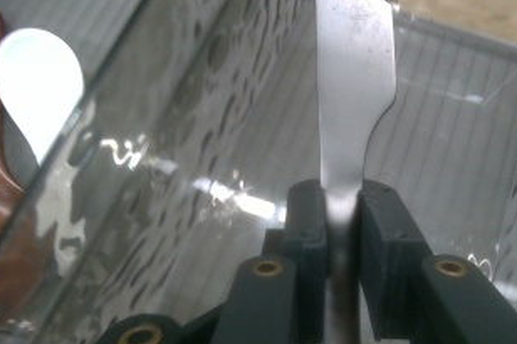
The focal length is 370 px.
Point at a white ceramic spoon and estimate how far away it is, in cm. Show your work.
Position in the image: (39, 81)
Edge pixels: (7, 108), (79, 65)
Apparent size = sqrt((79 - 7)^2 + (108 - 65)^2) = 84 px
Physical size ≈ 4.2 cm
Depth = focal length * physical size / apparent size = 370 * 4.2 / 84 = 18.5 cm
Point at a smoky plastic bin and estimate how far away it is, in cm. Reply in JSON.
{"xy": [185, 150], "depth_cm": 15.1}
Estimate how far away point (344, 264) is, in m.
0.084
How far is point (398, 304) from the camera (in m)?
0.072
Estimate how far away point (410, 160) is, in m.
0.202
